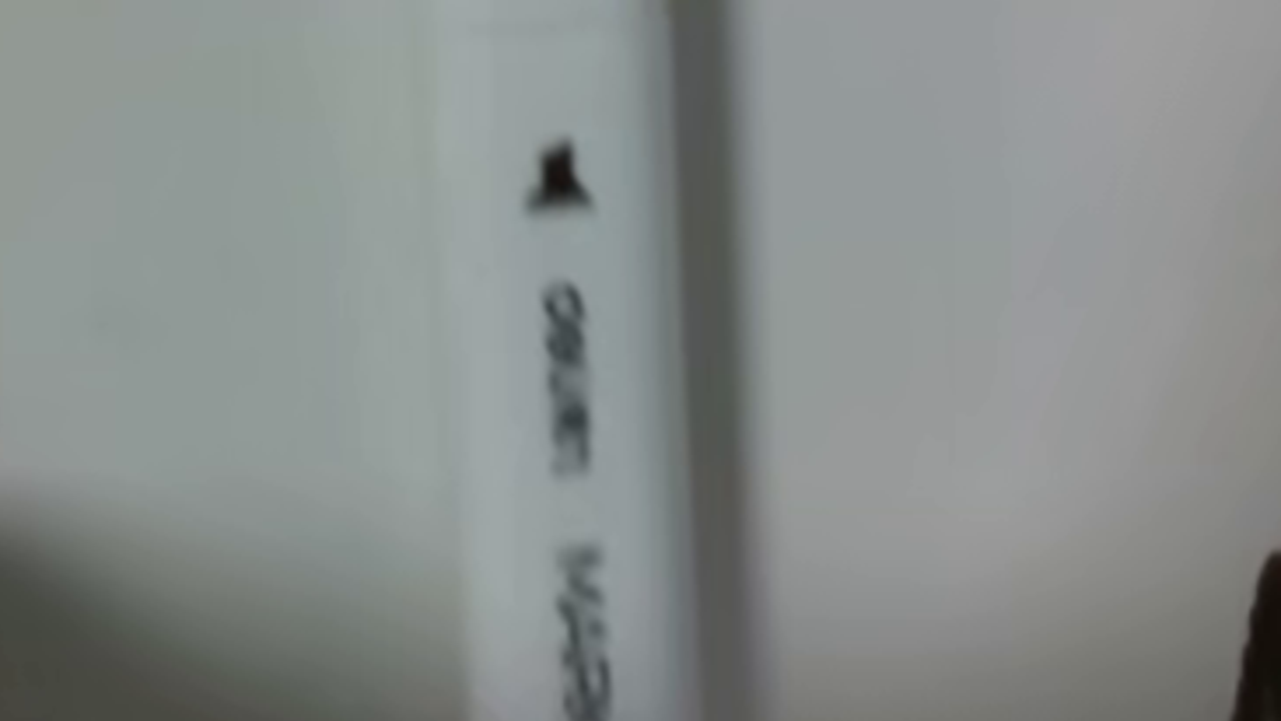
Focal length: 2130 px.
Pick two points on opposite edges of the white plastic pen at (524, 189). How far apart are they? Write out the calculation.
True size ≈ 1.4 cm
Endpoints: (440, 195), (674, 180)
Apparent size = sqrt((674 - 440)^2 + (195 - 180)^2) = 234 px
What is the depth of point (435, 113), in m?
0.13
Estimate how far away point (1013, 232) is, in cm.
14.3
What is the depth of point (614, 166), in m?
0.12
